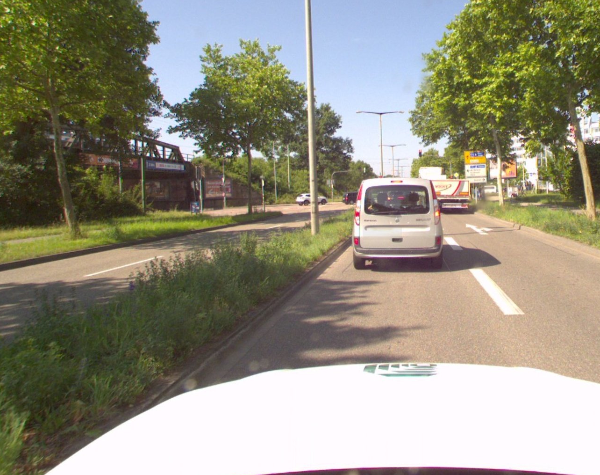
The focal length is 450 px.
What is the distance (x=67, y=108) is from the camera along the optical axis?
19.7 meters

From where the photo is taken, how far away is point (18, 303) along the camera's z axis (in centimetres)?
820

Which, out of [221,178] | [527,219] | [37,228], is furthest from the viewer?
[221,178]

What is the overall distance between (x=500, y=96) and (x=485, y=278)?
70.7ft

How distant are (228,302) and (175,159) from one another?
6271 cm

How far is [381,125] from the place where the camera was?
4863 centimetres

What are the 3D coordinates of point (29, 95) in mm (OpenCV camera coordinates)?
(-9303, -5062, 18038)

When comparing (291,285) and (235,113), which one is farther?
(235,113)

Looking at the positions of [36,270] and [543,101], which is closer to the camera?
[36,270]

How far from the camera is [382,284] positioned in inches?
296

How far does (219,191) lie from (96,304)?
6400cm

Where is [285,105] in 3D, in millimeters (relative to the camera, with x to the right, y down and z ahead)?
(-871, -9438, 33158)

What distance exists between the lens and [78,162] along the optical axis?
103 feet

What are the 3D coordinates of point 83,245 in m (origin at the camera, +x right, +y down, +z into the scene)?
(-6.41, 0.18, 15.83)

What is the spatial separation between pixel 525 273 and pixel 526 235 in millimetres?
7338

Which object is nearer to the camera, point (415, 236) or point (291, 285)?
point (291, 285)

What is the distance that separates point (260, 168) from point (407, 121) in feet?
129

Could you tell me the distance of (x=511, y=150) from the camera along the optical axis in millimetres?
39967

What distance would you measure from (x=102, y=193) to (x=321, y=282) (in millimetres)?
32455

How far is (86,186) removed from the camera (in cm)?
3685

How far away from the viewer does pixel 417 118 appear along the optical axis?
41.6m

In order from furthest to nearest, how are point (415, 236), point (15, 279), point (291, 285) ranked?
point (15, 279) > point (415, 236) > point (291, 285)

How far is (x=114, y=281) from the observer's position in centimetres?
967
